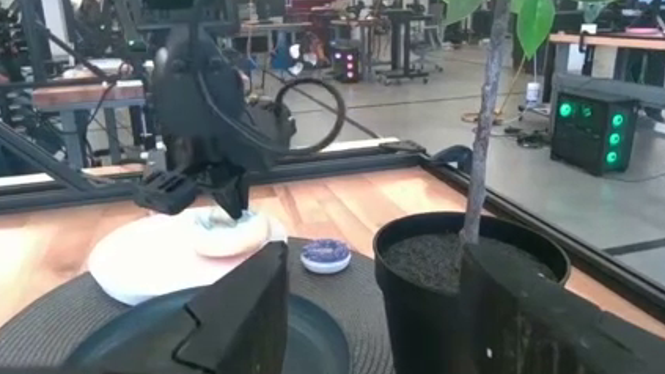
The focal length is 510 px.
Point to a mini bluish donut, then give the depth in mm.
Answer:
(326, 255), 509 mm

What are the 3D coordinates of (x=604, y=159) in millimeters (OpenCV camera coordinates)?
(1817, -184, 3432)

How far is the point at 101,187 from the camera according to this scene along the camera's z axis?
71.9 centimetres

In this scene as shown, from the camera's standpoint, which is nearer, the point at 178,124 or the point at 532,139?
the point at 178,124

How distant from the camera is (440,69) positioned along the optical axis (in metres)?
4.919

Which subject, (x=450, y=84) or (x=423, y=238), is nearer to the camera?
(x=423, y=238)

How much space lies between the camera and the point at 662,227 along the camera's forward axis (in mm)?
2767

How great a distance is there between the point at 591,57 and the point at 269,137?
384.0 cm

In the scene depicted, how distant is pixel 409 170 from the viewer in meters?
0.814

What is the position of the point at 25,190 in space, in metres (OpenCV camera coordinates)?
(-0.434, 0.006, 0.707)

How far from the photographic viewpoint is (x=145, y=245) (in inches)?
20.66

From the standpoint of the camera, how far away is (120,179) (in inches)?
30.64

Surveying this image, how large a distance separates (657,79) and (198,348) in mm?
4078

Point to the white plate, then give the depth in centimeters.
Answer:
(134, 266), 49.3 centimeters

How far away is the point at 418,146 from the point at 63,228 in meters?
0.550

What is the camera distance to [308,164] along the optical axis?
801 mm

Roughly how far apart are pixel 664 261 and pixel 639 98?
1346 mm

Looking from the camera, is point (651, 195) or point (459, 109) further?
point (459, 109)

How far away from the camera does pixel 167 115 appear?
368 mm
